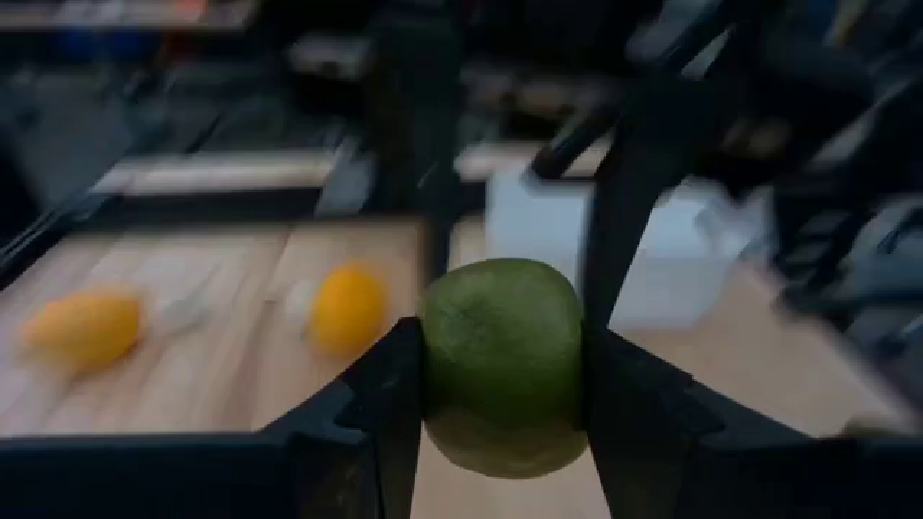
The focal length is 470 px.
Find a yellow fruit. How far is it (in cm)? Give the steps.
Position in the image: (81, 332)
Endpoints: (81, 293), (81, 369)
Apparent size = 369 − 293 = 76 px
Physical size ≈ 5.6 cm
Distance = focal length × physical size / apparent size = 470 × 5.6 / 76 = 34.6 cm
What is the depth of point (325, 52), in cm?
15.5
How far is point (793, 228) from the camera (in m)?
0.576
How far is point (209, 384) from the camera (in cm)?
33.9
